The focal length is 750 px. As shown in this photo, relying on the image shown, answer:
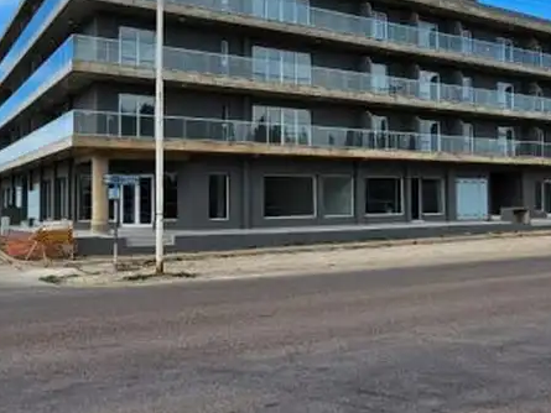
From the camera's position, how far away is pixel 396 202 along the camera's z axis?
3817 centimetres

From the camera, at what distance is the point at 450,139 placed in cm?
3912

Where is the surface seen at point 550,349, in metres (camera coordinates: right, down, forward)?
(2.99, 1.54, 8.19)

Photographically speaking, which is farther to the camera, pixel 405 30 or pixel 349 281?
pixel 405 30

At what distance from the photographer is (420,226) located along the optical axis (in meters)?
35.8

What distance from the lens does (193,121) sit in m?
30.0

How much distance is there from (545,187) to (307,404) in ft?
143

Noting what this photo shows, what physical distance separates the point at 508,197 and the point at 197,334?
38.2 m

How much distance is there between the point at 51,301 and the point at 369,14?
2618 cm

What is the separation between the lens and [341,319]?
35.3 feet

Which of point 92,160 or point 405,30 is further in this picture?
point 405,30

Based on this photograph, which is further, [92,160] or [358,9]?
[358,9]

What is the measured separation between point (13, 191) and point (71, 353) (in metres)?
45.9

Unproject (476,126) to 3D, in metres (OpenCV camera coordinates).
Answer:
(11.49, -4.61, 42.60)

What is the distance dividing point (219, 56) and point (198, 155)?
4.11m

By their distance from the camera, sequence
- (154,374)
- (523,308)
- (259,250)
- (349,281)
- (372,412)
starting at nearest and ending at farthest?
(372,412) < (154,374) < (523,308) < (349,281) < (259,250)

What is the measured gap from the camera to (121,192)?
2961 cm

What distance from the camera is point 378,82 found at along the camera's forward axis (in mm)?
36048

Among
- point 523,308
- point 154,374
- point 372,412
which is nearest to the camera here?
point 372,412

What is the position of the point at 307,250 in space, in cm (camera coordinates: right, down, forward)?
(124, 163, 2869)

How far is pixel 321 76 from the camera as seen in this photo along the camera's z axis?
33606 mm

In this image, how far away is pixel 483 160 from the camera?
132 feet

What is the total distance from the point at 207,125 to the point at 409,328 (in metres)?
21.8
